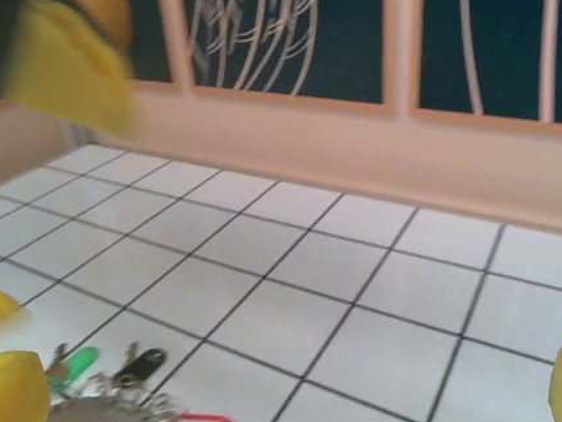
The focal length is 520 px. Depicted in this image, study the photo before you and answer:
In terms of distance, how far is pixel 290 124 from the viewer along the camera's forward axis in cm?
72.6

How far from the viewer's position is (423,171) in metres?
0.652

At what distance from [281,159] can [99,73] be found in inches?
21.70

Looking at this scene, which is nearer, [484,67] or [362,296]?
[362,296]

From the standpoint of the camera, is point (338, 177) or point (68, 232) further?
point (338, 177)

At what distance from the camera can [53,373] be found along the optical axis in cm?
44.0

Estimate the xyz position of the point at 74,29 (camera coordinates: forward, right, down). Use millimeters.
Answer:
(210, -86, -75)

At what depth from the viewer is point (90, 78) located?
0.216 metres

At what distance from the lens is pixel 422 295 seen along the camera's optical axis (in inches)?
19.32

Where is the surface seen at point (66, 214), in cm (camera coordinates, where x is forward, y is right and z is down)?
(69.0, -28.7, 0.4)

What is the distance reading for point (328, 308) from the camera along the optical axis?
0.487 meters

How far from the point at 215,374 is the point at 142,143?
574mm

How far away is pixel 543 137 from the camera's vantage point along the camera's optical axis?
0.561 meters

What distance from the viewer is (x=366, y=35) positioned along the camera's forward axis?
613mm

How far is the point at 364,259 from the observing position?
1.798ft

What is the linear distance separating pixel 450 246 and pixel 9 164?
70.8cm

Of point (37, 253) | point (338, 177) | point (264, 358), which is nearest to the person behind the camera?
point (264, 358)

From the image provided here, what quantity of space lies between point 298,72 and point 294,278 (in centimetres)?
29.7

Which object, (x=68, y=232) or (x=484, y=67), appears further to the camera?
(x=68, y=232)

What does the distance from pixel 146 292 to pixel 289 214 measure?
203mm

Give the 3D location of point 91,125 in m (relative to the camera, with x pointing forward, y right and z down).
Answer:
(0.236, -0.087, -0.039)

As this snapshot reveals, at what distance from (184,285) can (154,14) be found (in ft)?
1.475

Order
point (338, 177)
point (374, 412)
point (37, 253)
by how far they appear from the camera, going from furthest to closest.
point (338, 177), point (37, 253), point (374, 412)
